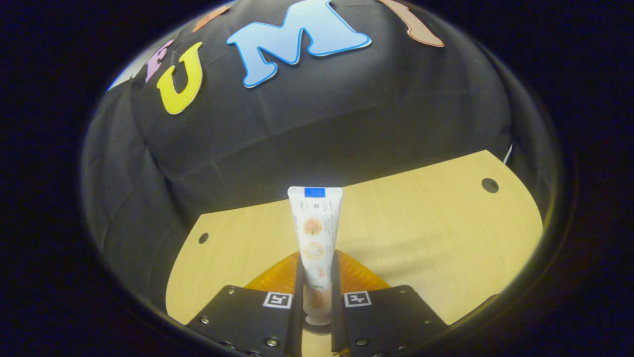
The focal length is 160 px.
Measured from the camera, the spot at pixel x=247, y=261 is 29.0 centimetres away.
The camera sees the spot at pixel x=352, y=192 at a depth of 39.5 centimetres.
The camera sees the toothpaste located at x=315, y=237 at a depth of 11.4 centimetres.
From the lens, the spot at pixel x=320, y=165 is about 44.8 centimetres away.
